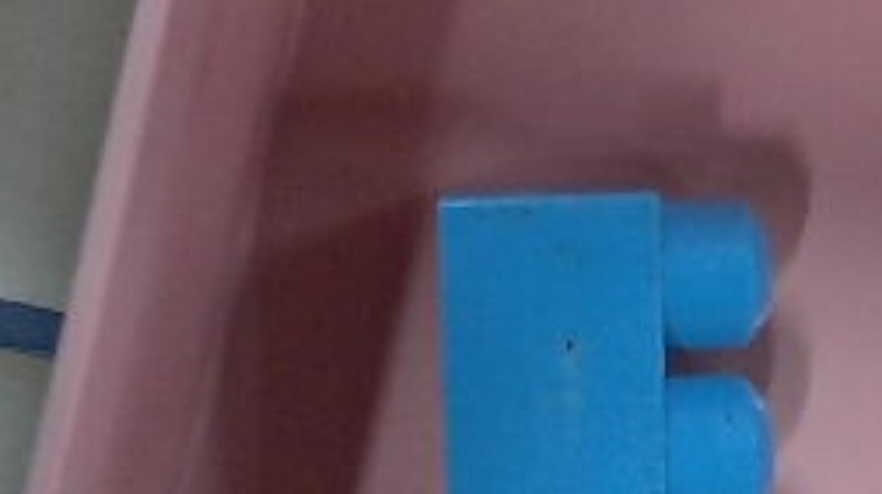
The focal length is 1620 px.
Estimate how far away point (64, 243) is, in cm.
31.4
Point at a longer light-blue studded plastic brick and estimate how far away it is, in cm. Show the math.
Location: (586, 450)
Opposite edges: (449, 475), (771, 465)
Span in pixels = √((771 - 449)² + (475 - 465)²) = 322 px
Actual span ≈ 5.8 cm
Depth = focal length × actual span / span in pixels = 1620 × 5.8 / 322 = 29.2 cm
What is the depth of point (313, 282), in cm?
31.6
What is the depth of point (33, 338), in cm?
31.3
